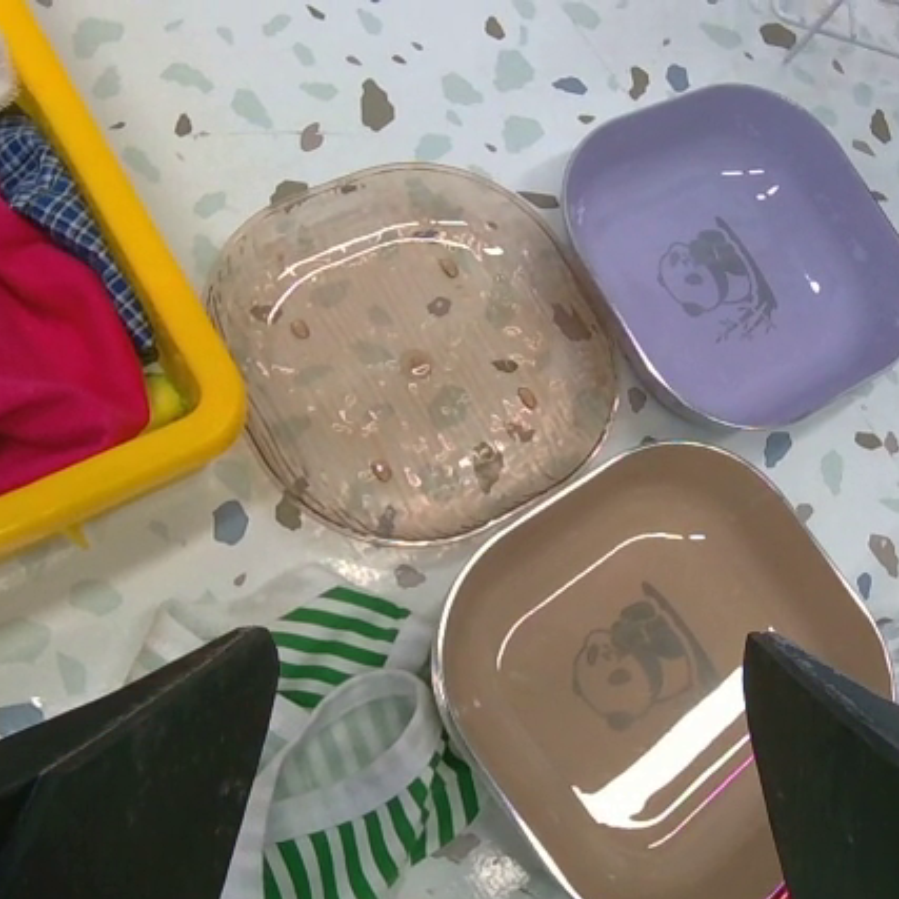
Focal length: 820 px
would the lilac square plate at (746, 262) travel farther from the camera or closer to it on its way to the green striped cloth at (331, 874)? closer
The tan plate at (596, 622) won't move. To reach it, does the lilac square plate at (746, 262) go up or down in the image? down
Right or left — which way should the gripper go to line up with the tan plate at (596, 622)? right
